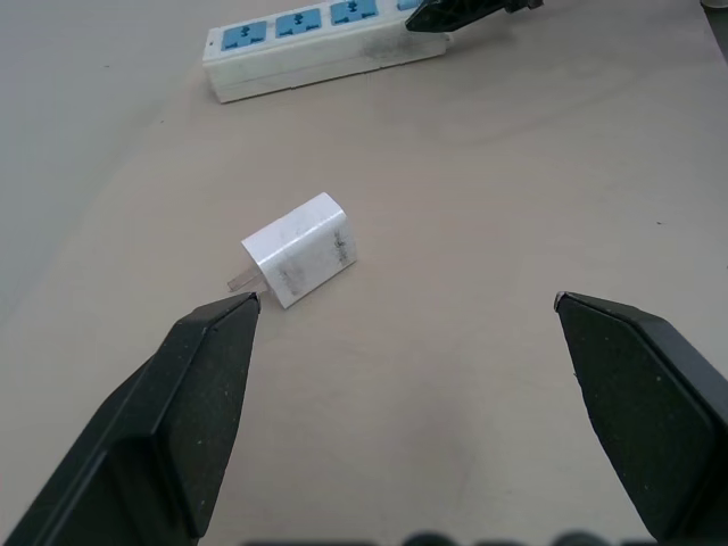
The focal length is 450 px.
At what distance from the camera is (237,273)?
23.8cm

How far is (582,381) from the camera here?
9.1 cm

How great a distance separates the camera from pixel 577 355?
0.093 metres

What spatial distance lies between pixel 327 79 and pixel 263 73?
0.048 meters

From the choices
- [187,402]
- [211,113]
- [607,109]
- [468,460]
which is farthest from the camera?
[211,113]

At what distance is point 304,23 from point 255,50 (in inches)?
1.64

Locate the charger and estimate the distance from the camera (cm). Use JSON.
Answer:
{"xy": [298, 249], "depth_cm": 20.6}

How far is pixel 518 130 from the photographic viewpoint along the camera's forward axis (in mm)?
265

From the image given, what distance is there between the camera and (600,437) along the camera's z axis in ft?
0.272

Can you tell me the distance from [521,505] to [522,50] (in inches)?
11.57

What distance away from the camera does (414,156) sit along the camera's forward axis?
0.881ft

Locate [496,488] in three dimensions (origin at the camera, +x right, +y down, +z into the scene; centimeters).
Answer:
(4.4, 7.1, 14.7)

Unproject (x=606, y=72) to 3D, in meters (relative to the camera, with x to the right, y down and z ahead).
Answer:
(0.154, -0.129, 0.284)

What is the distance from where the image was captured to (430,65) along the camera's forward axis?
324 mm

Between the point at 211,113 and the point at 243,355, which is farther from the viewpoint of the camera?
the point at 211,113

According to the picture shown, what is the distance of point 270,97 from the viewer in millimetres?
343

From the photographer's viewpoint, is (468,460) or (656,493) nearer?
(656,493)

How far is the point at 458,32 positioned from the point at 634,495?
35.0cm
